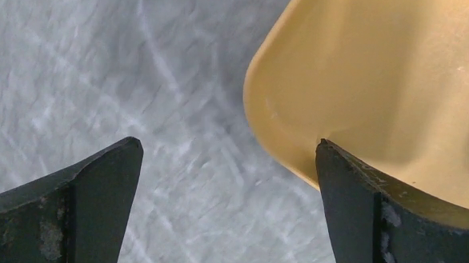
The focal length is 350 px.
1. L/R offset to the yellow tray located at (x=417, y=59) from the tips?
67 mm right.
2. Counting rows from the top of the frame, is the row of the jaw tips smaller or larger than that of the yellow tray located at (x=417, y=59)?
Larger.
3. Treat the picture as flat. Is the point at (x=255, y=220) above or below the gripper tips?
Below.
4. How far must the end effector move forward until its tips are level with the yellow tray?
7 mm.
